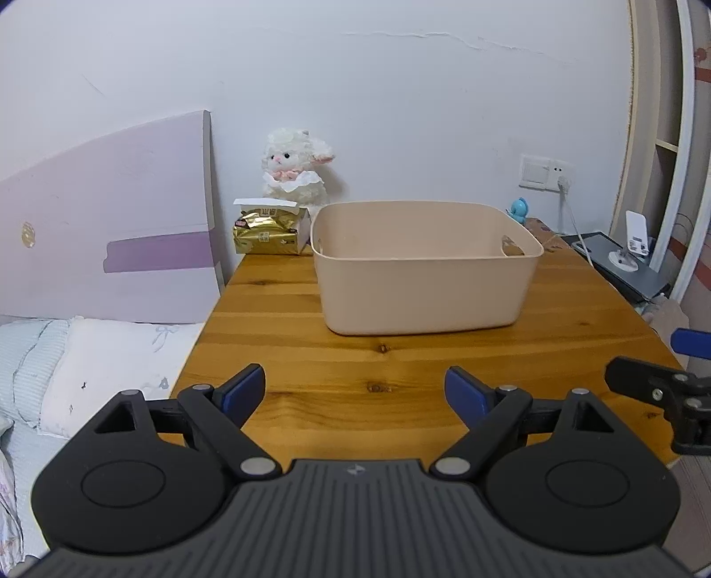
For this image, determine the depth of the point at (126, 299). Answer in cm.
78.7 cm
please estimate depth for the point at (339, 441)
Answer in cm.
28.5 cm
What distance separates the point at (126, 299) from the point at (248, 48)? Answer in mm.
738 mm
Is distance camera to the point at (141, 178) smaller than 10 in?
no
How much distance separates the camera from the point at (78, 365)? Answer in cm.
67.5 cm
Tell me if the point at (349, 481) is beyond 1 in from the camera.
yes
